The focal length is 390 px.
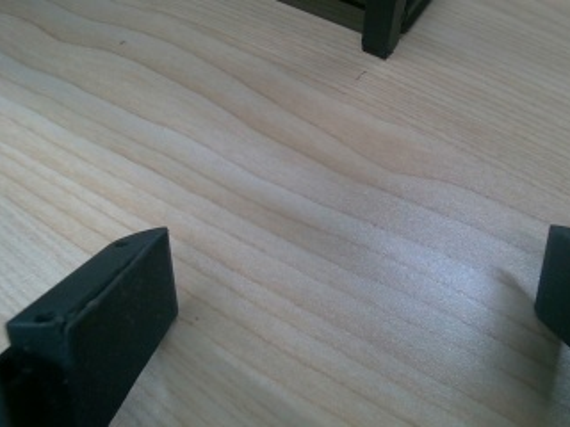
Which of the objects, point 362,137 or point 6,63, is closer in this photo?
point 362,137

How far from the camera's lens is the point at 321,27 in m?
0.145

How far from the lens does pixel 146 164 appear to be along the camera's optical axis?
0.121 metres

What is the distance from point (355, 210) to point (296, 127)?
0.114ft

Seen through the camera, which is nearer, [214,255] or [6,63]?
[214,255]

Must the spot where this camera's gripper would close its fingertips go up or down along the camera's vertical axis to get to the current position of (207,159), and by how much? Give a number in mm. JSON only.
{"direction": "up", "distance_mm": 23}

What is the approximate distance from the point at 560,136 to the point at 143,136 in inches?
5.11

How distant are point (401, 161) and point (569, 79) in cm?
6.8

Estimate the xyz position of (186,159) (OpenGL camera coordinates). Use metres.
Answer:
(-0.030, 0.016, -0.120)

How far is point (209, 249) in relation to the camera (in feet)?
0.346

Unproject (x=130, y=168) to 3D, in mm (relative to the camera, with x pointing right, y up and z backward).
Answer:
(-46, 14, -121)

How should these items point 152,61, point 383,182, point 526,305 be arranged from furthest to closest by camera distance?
point 152,61, point 383,182, point 526,305

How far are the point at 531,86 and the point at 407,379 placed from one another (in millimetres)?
104

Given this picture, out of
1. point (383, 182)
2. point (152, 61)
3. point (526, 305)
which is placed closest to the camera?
point (526, 305)

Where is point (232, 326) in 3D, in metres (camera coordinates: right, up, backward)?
(-0.013, -0.027, -0.095)

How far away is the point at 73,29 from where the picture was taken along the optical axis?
0.516 feet

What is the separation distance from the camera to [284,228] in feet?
0.348

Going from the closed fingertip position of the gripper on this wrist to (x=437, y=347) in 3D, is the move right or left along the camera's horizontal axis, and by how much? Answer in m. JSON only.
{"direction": "right", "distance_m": 0.017}

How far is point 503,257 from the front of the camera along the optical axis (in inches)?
3.79

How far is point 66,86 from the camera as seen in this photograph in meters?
0.140

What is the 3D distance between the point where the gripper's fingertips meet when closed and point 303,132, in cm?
3.6

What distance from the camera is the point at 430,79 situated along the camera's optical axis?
0.128 metres

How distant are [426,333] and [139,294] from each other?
6.4 cm

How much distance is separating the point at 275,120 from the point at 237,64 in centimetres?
3.0

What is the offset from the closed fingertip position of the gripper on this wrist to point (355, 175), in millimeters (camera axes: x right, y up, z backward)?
(2, 18, -1)

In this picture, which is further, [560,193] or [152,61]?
[152,61]

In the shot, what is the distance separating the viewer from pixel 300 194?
11.1cm
